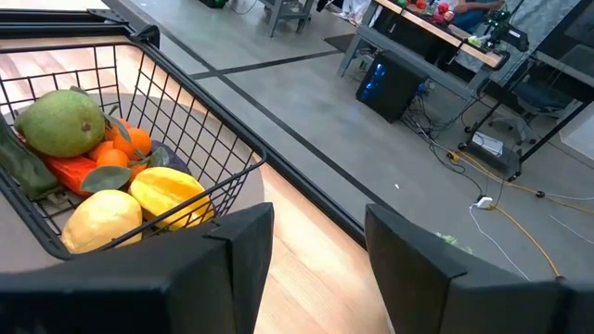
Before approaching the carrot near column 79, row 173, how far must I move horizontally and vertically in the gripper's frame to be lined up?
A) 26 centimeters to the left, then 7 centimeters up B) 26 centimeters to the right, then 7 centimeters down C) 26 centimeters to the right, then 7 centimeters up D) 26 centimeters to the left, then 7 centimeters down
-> D
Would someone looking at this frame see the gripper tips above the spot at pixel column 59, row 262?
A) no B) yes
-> B
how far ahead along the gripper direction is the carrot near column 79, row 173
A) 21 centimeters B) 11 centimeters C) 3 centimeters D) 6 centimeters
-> A
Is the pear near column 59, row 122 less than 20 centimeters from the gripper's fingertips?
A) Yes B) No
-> B
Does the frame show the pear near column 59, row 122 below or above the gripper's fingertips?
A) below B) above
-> B
